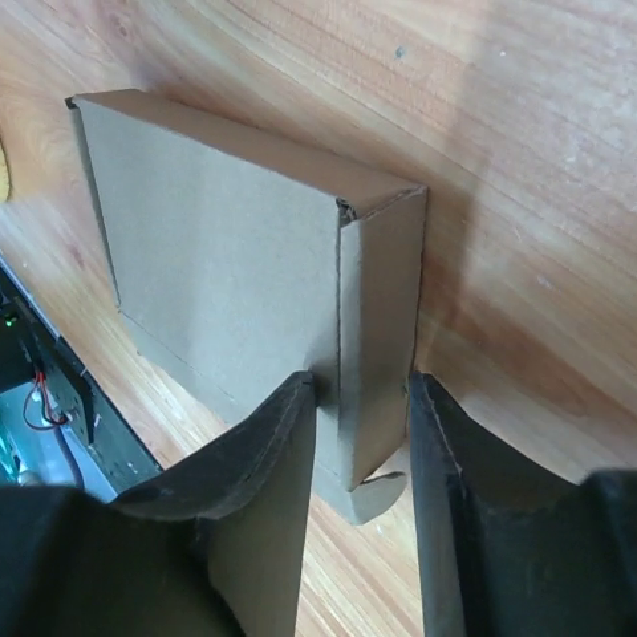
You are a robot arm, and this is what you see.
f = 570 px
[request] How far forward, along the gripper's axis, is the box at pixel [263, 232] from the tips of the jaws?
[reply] Close to 2.2 cm.
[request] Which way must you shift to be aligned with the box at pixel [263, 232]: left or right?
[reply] The answer is left.
